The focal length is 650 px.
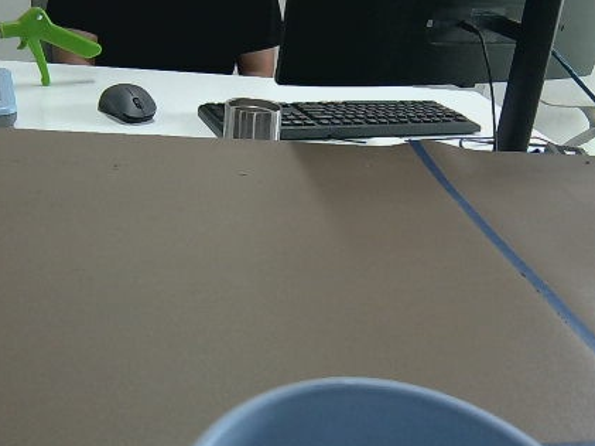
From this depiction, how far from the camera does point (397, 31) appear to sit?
0.71m

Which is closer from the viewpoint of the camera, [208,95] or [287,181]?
[287,181]

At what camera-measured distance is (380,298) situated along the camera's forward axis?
1.250 ft

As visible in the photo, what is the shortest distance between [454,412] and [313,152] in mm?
440

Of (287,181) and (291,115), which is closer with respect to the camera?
(287,181)

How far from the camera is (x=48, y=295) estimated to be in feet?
1.15

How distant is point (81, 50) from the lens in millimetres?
1091

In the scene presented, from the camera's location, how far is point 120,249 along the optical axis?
0.40 metres

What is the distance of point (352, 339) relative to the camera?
34.1cm

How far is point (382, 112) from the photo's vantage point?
1075mm

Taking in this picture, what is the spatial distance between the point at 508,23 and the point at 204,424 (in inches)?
25.87

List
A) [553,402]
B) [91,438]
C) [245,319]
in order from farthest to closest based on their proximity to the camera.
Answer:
[245,319], [553,402], [91,438]

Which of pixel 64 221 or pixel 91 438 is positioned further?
pixel 64 221

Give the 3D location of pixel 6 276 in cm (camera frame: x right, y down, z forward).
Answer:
(-16.1, 3.0, 36.2)

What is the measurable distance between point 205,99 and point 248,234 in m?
0.70

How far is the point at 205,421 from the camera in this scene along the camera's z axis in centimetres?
27.5

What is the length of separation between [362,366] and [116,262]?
16.1cm

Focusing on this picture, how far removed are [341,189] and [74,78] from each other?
2.513 ft

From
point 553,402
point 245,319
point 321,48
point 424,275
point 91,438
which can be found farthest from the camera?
point 321,48

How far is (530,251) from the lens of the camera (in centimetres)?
46.0

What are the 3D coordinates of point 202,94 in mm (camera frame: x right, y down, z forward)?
(-163, -222, 1132)

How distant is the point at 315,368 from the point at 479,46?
0.58 metres

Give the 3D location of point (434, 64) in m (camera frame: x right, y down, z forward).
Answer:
(0.158, -0.182, 0.754)
